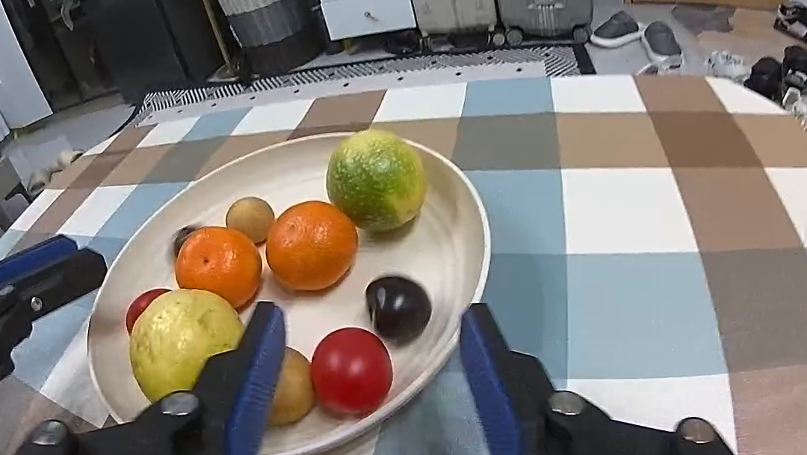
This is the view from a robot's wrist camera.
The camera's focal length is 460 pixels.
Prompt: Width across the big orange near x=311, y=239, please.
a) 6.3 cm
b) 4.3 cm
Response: b)

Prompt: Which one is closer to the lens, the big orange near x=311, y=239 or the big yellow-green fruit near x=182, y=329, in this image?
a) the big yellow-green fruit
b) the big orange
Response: a)

